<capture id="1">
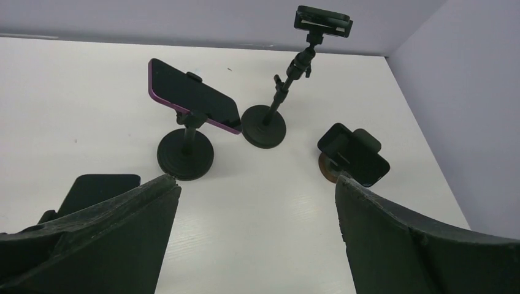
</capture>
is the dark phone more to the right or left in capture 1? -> Right.
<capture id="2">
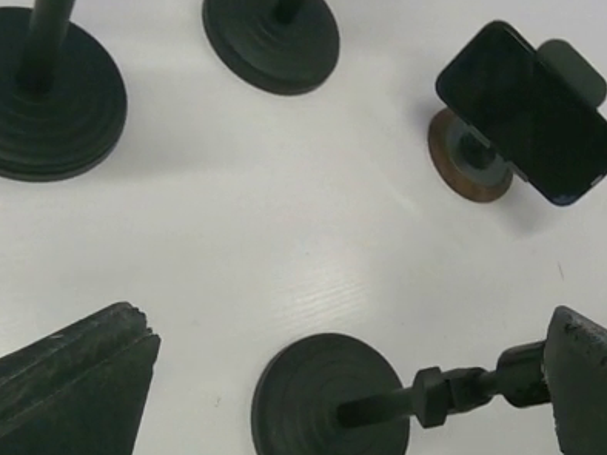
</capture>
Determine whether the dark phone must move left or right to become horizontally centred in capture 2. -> Left.
